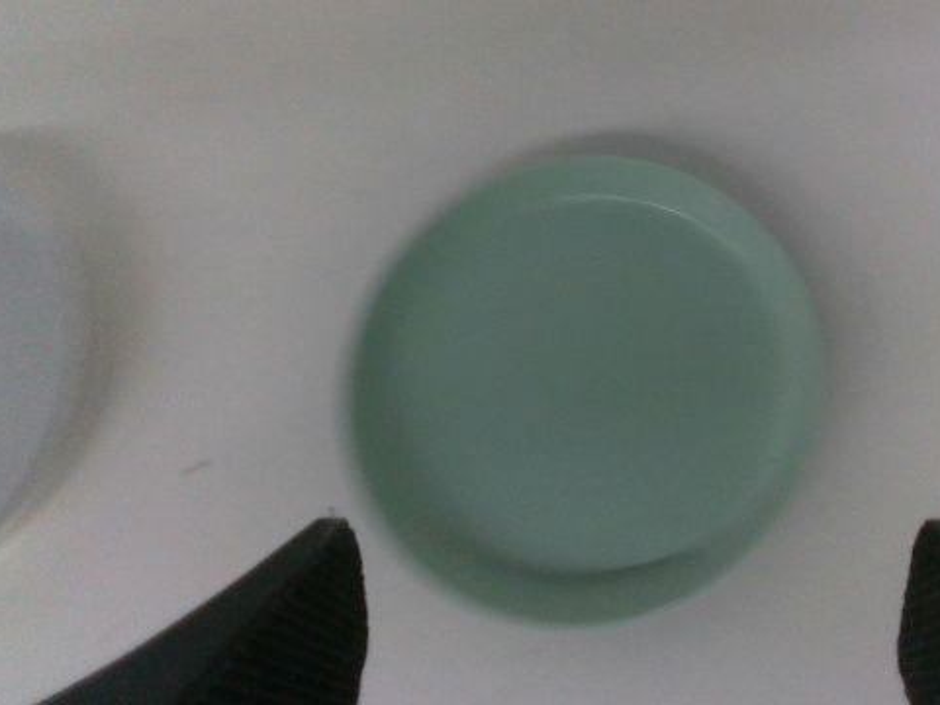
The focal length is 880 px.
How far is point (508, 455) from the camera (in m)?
0.36
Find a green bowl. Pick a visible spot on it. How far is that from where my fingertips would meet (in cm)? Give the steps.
Where the fingertips would meet: at (627, 595), depth: about 11.9 cm
Green bowl: at (592, 361), depth: about 36.5 cm
Forward = object depth - fingertip depth = 36.5 - 11.9 = 24.6 cm
Right of the fingertips: about 0.1 cm
Down from the fingertips: about -3.0 cm
Straight-line distance = sqrt(forward^2 + right^2 + down^2) = sqrt(24.6^2 + 0.1^2 + (-3.0)^2) = 24.8 cm
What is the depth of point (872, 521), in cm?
33.5
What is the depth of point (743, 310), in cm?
36.4
